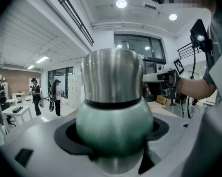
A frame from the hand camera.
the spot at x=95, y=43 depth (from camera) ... 2.91 metres
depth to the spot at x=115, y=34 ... 3.03 metres
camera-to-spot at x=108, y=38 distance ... 2.83 metres
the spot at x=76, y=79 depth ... 2.75 metres
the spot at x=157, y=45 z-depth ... 2.86 metres
